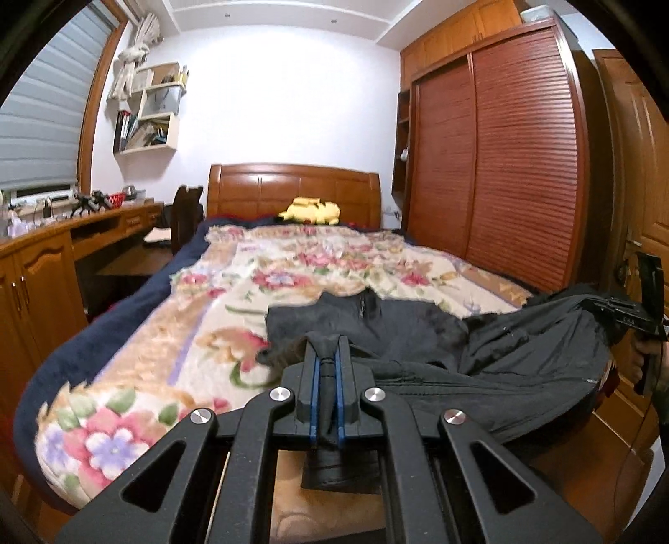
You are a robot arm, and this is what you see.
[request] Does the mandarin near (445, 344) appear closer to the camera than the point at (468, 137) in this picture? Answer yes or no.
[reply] I don't see a mandarin.
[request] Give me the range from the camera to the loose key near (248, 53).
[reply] I can't see the loose key here.
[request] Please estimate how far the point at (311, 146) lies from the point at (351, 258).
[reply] 125.3 cm
